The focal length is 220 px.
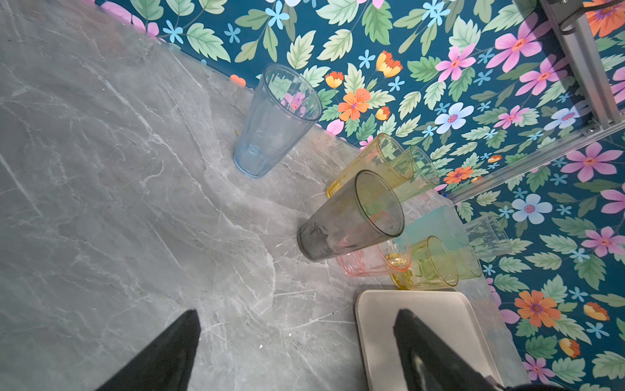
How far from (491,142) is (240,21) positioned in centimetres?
72.4

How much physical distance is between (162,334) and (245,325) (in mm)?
196

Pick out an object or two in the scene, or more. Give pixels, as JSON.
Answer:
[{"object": "clear glass", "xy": [487, 233]}, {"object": "grey glass", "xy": [348, 217]}]

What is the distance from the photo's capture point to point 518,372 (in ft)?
1.835

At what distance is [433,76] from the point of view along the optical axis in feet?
1.564

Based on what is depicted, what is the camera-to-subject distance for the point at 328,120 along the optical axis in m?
0.555

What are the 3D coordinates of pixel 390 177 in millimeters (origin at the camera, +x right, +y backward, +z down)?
(136, -330, -28)

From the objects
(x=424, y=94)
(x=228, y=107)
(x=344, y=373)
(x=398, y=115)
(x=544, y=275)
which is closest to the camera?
(x=344, y=373)

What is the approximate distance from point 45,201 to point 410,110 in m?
0.649

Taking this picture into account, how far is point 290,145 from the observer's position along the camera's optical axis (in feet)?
0.928

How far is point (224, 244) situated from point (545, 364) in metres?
0.874

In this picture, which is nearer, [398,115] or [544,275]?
[398,115]

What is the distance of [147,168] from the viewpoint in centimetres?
26.8

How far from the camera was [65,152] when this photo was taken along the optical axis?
0.752ft

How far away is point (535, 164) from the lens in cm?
66.6

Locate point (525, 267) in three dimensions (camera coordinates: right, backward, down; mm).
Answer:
(672, -649, 192)

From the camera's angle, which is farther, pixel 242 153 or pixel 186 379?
pixel 242 153

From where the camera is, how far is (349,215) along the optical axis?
0.248 meters
